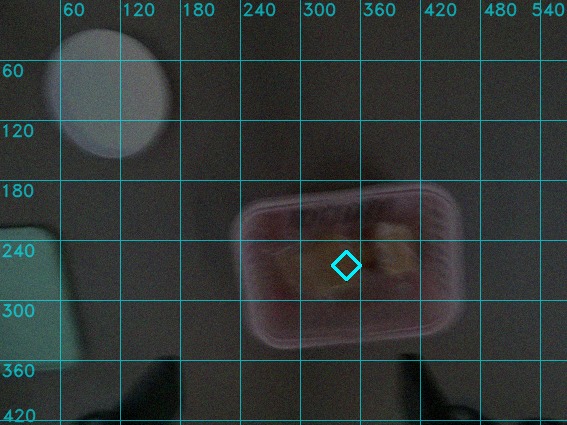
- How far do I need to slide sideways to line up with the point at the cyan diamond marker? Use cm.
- Right: 5.0 centimeters
